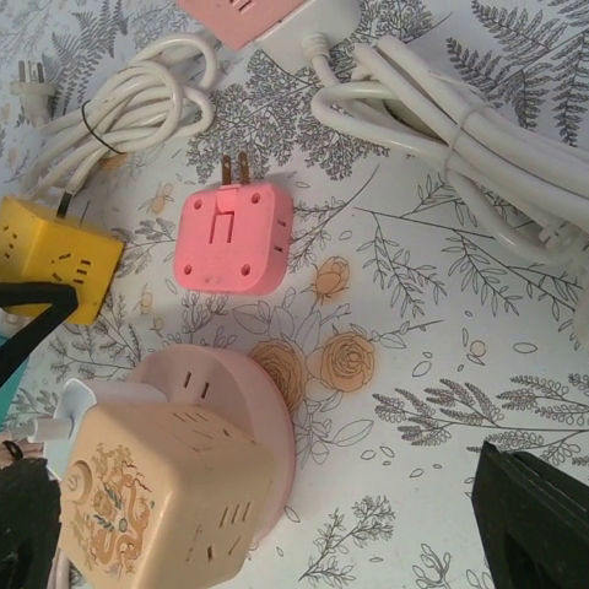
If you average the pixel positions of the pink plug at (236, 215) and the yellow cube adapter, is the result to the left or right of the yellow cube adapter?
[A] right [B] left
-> A
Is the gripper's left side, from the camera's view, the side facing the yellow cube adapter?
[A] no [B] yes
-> B
